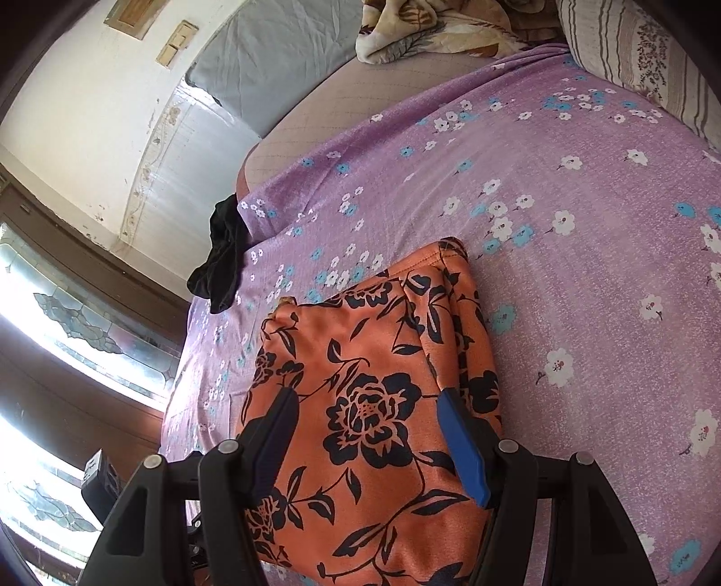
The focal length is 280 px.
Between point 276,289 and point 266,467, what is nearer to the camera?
point 266,467

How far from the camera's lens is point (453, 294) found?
19.1cm

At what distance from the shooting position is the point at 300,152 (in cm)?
49.1

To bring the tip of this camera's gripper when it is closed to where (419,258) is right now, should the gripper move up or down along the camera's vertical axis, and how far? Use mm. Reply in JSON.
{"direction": "up", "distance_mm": 86}

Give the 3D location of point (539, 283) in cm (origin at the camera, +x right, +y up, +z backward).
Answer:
(12.7, 2.5, -17.2)

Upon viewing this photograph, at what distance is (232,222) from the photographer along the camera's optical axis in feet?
2.227

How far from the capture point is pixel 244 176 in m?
0.607

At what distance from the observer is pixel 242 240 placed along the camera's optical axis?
0.679 meters

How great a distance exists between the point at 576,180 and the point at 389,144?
0.339m

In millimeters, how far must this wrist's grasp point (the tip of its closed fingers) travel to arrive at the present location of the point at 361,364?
72

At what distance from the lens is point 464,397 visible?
0.495 ft

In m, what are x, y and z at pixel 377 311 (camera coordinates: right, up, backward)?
(0.010, 0.005, -0.222)

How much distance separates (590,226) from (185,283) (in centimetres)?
159.1

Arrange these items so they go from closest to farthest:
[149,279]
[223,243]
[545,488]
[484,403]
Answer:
[545,488], [484,403], [223,243], [149,279]

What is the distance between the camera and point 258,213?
0.607 metres

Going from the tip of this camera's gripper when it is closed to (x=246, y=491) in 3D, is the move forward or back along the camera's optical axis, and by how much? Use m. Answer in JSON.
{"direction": "back", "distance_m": 0.066}

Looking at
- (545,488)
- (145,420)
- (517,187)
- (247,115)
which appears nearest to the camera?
(545,488)

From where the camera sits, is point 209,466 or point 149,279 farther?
point 149,279

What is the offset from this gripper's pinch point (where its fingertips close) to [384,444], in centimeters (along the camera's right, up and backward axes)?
(1.0, -3.7, -2.0)

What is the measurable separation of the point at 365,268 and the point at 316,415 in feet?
0.629

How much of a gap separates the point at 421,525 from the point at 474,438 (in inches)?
2.66

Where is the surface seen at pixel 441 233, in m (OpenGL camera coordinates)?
(0.078, 0.086, -0.268)

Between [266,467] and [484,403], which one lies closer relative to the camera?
[266,467]

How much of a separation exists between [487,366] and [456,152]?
1.000 ft

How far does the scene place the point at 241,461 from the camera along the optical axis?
0.072 m

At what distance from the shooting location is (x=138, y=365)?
946 mm

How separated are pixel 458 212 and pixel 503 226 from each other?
0.062 metres
